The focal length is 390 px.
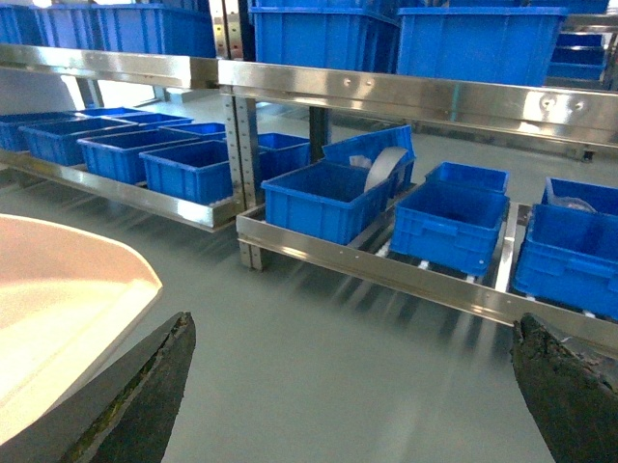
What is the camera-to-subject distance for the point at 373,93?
986 millimetres

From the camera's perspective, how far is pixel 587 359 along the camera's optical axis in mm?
101

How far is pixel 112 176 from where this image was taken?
183.7cm

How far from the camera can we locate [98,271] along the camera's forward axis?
0.272 meters

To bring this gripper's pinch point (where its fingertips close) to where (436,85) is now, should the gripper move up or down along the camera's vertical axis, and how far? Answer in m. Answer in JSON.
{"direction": "up", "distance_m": 0.389}

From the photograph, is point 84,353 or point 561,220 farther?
point 561,220

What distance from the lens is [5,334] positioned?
239 mm

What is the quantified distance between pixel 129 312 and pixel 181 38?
1361mm

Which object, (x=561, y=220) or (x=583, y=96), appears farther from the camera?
(x=561, y=220)

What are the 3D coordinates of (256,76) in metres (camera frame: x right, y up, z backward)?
(-0.176, 0.484, -1.136)

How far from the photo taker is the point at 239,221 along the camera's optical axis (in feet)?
4.795

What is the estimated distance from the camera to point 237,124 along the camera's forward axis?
4.702 feet

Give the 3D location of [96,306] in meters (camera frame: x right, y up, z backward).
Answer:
(-0.150, -0.045, -0.262)

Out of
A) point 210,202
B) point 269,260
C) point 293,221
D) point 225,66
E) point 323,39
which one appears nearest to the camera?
point 323,39

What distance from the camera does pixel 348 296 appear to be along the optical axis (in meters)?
1.631

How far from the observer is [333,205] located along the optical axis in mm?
1245

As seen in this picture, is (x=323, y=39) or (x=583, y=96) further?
(x=323, y=39)

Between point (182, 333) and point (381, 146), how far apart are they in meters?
1.651

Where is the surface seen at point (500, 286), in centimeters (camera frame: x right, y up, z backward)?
(54.8, -14.0, -114.1)

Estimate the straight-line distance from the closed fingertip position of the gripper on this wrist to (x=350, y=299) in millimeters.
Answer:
1540

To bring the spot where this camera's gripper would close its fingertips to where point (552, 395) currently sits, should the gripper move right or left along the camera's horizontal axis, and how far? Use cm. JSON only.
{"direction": "right", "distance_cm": 4.2}

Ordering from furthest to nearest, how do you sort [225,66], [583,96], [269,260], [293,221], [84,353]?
[269,260]
[293,221]
[225,66]
[583,96]
[84,353]

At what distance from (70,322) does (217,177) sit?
140.2 centimetres

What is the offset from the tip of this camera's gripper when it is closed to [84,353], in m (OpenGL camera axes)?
(-0.143, -0.043, -0.121)

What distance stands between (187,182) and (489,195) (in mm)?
1196

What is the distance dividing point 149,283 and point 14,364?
87 mm
